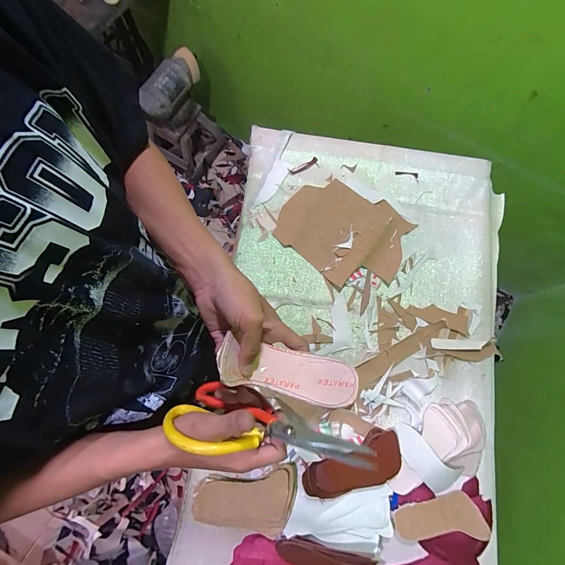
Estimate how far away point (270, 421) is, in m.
0.300
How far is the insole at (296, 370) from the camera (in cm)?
31.1
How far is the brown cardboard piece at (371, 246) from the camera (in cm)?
72.7
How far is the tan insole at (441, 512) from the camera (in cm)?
57.4
